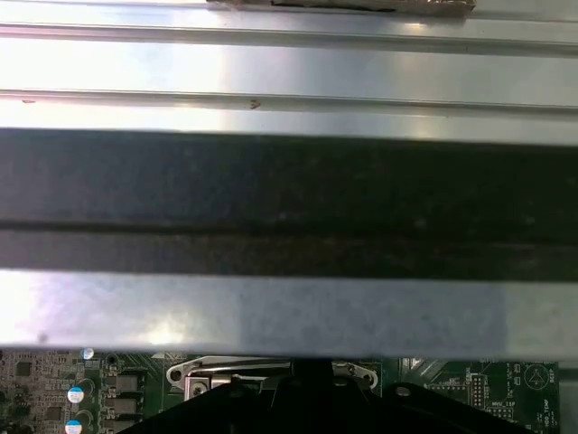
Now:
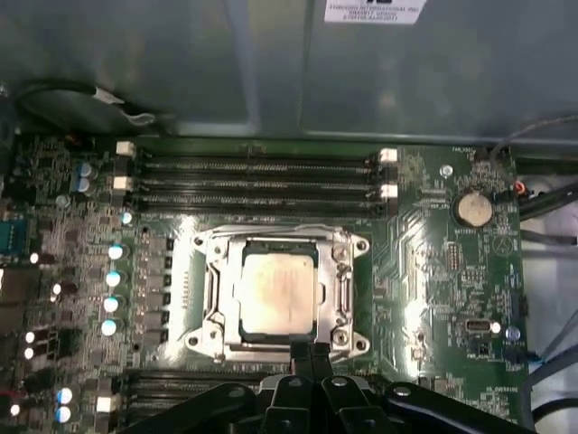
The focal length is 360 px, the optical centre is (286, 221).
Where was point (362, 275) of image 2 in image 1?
hidden
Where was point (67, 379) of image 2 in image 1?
out of view
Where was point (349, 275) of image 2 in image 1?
hidden
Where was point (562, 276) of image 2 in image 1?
out of view
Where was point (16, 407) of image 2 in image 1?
out of view
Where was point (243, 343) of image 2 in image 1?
out of view
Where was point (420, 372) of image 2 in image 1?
out of view
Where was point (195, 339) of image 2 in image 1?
out of view
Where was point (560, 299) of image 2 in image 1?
out of view
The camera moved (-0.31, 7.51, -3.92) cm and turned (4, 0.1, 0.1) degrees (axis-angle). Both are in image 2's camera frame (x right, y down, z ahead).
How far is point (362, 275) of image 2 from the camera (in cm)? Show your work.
Same point in image 1: hidden, so can't triangulate
Estimated depth ≈ 20.7 cm
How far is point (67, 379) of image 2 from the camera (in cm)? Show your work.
Same point in image 1: out of view, so can't triangulate
Estimated depth ≈ 19.5 cm
